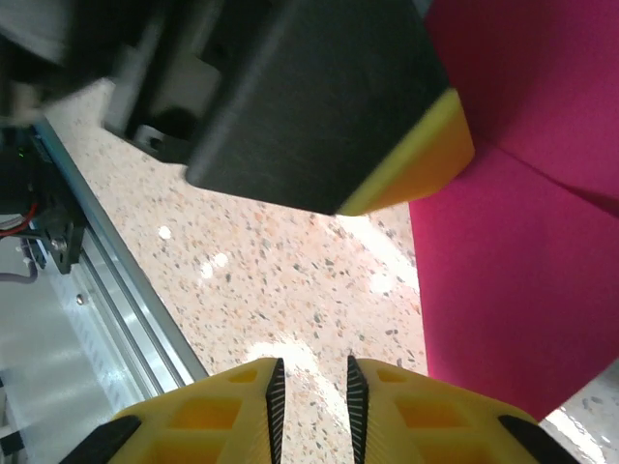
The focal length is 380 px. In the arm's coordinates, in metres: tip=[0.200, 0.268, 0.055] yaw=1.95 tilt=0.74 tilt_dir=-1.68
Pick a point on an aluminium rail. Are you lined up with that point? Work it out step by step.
Aluminium rail: pixel (97, 279)
Going straight down, the gripper lands at: (407, 318)
Error right in the picture ≈ -0.276 m
Error up in the picture ≈ -0.028 m, after correcting for the viewing angle (in raw pixels, the point is above the landing spot)
Picture right, in the arm's axes = (cos(yaw), sin(yaw)) = (cos(1.95), sin(1.95)) = (-0.370, 0.929)
Picture up, in the arm's axes = (-sin(yaw), cos(yaw)) = (-0.929, -0.370)
Move = error right * picture right + error up * picture up = -0.276 * (-0.370, 0.929) + (-0.028) * (-0.929, -0.370) = (0.128, -0.246) m
Target = tip + move = (0.200, 0.268) + (0.128, -0.246) = (0.328, 0.022) m
Length of the move = sqrt(0.128^2 + (-0.246)^2) = 0.277 m
Lined up (within 0.02 m)? 0.277 >= 0.02, so no
